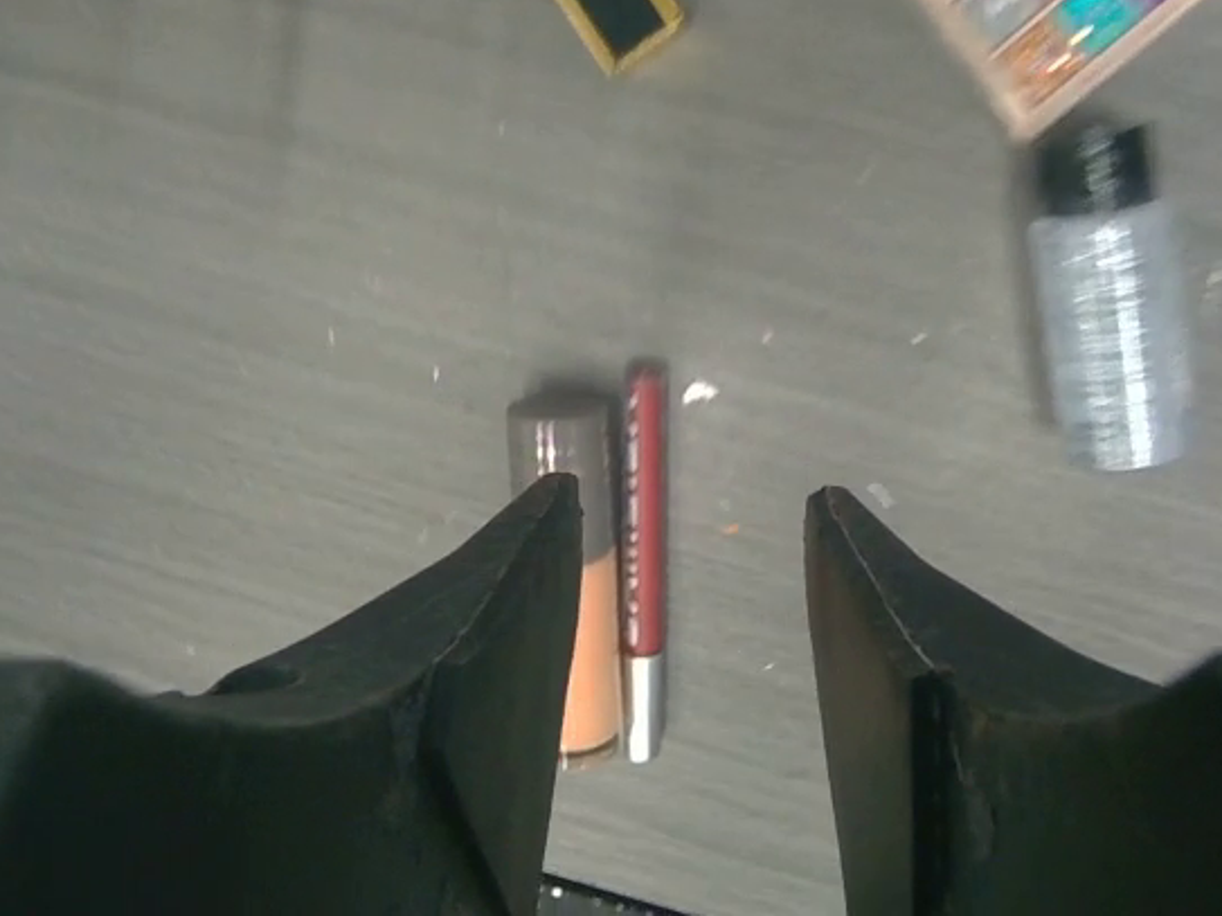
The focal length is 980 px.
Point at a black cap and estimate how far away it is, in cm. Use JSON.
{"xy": [1094, 156], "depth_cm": 24.5}
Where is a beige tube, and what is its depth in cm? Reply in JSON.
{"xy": [556, 421], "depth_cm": 28.1}
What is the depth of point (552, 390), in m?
0.30
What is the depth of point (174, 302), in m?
0.31
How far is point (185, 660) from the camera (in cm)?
34.1
